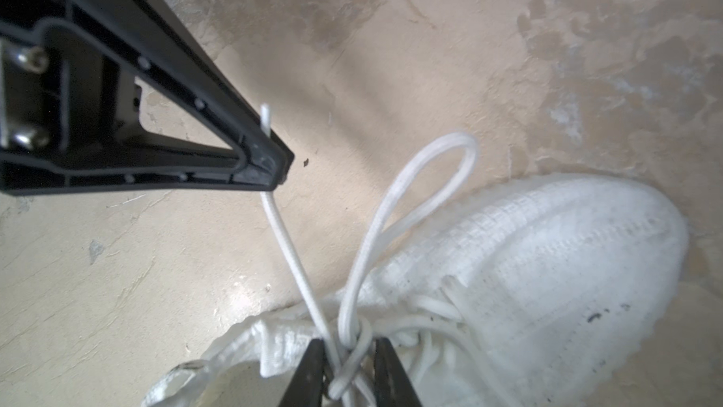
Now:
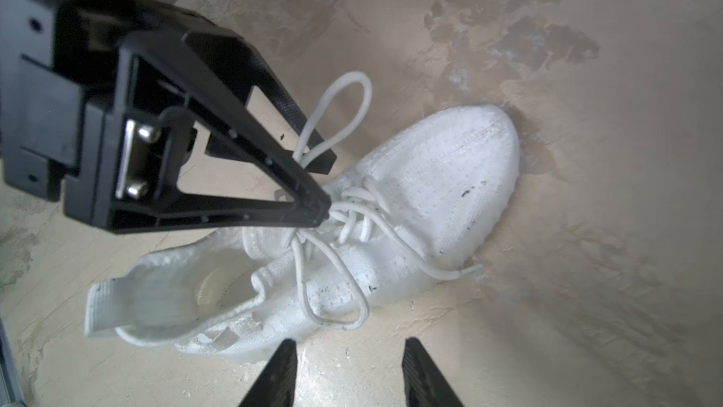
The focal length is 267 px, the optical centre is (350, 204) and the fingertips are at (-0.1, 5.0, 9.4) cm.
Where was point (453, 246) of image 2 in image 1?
[568, 394]
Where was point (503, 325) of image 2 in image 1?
out of view
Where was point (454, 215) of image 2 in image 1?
[573, 346]
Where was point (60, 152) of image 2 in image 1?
out of view
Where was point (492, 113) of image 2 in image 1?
[652, 201]
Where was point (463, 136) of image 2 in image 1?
[593, 224]
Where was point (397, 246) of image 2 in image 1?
[486, 387]
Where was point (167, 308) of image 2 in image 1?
out of view
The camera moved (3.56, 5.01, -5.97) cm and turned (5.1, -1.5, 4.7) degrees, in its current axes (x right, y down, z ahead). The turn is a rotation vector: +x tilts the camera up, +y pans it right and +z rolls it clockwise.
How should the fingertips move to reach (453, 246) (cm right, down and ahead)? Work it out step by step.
Match in image 1: (568, 394)
Lens distortion: small
Corrected for the turn = (568, 394) rotated by (-5.1, 1.5, -4.7) degrees = (613, 416)
Parallax in y = 416 − 246 = 170 px
Pixels from centre = 416 − 204 = 212 px
Depth = (focal length × move down − pixels from centre × move ahead) / parallax = (267 × 5.01 − 212 × (-5.97)) / 170 = (1337.67 − (-1265.64)) / 170 = 2603.31 / 170 = 15.3 cm
Right of the camera ≈ 5.9 cm
Down from the camera ≈ 2.2 cm
Offset = (right, down, depth) − fingertips = (5.9, 2.2, 15.3) − (-0.1, 5.0, 9.4) = (6.0, -2.8, 5.9) cm
Between the fingers? no
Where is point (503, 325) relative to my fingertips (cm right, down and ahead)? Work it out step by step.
Match in image 1: out of view, so can't triangulate
Depth by eye ≈ 16.3 cm
Right of the camera ≈ 9.3 cm
Down from the camera ≈ 6.9 cm
Offset = (right, down, depth) − fingertips = (9.3, 6.9, 16.3) − (-0.1, 5.0, 9.4) = (9.4, 1.9, 6.9) cm
Between the fingers? no
